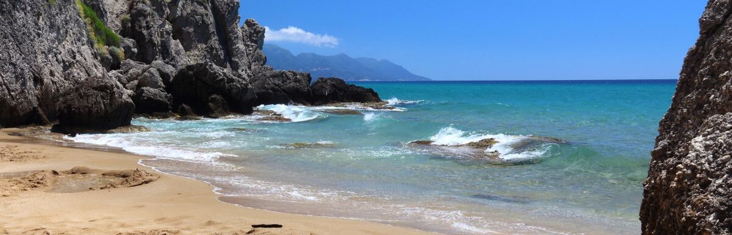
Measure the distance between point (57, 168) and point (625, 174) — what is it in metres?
11.2

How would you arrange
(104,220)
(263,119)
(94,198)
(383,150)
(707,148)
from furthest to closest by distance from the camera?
(263,119) > (383,150) > (94,198) > (104,220) > (707,148)

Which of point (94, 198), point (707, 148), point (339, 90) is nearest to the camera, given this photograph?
point (707, 148)

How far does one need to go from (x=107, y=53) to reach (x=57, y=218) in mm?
24042

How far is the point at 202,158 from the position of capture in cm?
1291

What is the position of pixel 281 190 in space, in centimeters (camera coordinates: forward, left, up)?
(920, 140, -121)

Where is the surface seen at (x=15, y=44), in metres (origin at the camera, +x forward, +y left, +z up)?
(16.11, 10.20, 2.13)

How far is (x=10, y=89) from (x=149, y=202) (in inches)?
439

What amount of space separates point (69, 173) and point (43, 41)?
35.6 ft

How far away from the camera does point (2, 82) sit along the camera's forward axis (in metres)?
15.3

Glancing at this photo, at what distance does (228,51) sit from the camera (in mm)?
51375

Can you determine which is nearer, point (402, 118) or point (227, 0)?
point (402, 118)

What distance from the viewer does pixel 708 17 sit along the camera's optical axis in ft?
13.7

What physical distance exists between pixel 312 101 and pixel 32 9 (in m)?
26.4

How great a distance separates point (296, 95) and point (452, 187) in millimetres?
33051

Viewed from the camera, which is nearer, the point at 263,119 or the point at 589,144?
the point at 589,144

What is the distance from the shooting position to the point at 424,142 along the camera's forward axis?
1827cm

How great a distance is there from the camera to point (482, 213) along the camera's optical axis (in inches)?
310

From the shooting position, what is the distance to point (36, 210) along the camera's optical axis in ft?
21.0

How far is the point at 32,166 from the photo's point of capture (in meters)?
9.66

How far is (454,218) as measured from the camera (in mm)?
7438

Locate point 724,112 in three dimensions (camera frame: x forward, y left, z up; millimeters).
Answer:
(3617, -2342, 32)
